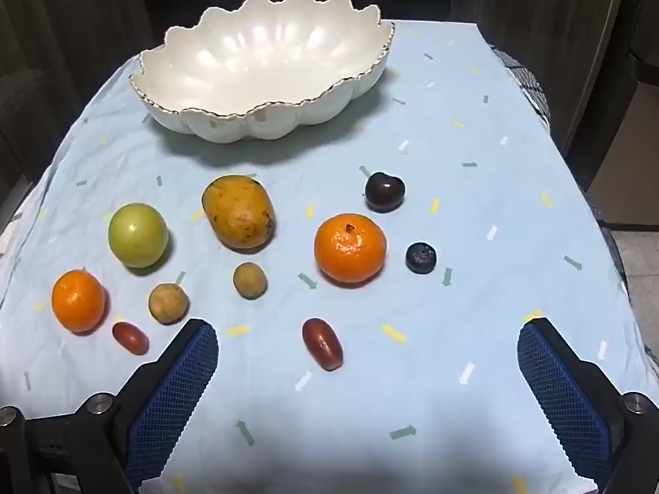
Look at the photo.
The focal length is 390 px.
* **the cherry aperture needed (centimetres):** 2.9
